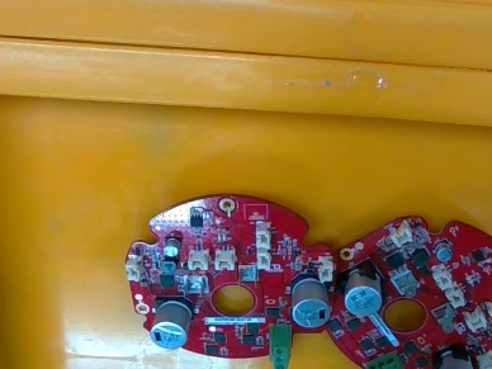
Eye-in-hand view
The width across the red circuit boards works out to 90 millimetres.
